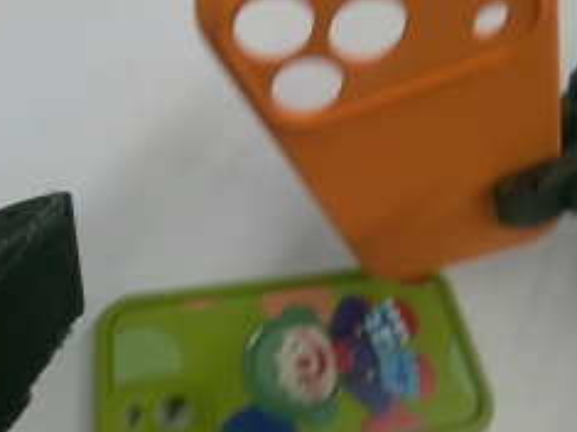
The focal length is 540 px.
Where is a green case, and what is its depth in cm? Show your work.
Location: (290, 374)
Edges: (97, 393), (473, 356)
Span in the image = √((473 − 97)² + (393 − 356)²) = 378 px
Real span ≈ 14.8 cm
Depth = focal length × real span ÷ span in the image = 540 × 14.8 ÷ 378 = 21.1 cm
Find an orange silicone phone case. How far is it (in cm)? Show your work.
Location: (406, 106)
Edges: (235, 82), (554, 76)
Span in the image = √((554 − 235)² + (82 − 76)²) = 319 px
Real span ≈ 8.0 cm
Depth = focal length × real span ÷ span in the image = 540 × 8.0 ÷ 319 = 13.5 cm
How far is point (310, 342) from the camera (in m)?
0.215
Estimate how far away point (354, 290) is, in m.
0.231
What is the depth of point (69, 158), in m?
0.261
